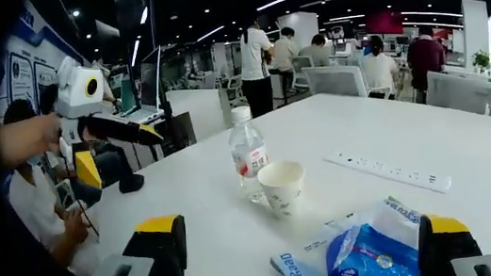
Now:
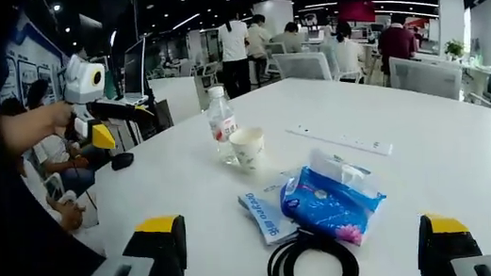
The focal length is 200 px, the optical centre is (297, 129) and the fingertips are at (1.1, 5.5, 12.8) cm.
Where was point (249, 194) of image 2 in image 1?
[285, 255]
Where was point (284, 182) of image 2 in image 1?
[331, 237]
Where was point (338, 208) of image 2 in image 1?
out of view
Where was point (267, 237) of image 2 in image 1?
out of view
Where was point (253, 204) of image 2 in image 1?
[292, 271]
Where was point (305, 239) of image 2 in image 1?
out of view
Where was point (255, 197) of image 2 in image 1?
[294, 259]
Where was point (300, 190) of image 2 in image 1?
[357, 256]
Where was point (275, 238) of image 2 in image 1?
out of view
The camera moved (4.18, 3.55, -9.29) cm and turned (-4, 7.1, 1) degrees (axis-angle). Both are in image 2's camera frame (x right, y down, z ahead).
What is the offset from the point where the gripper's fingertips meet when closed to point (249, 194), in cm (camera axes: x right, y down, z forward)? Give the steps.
In image 1: (285, 255)
Lens distortion: too large to triangulate
Depth ~ 32.1 cm
Right of the camera ~ -8.2 cm
Down from the camera ~ 11.1 cm
From the fingertips = (right, down, depth) - fingertips = (-8.2, 11.1, 32.1) - (1.1, 5.5, 12.8) = (-9.3, 5.6, 19.3) cm
Is that point where the fingertips would close? no
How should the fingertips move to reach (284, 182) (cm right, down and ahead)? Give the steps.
In image 1: (331, 237)
Lens distortion: too large to triangulate
Depth ~ 35.6 cm
Right of the camera ~ -2.4 cm
Down from the camera ~ 9.6 cm
From the fingertips = (right, down, depth) - fingertips = (-2.4, 9.6, 35.6) - (1.1, 5.5, 12.8) = (-3.5, 4.1, 22.8) cm
Is that point where the fingertips would close? no
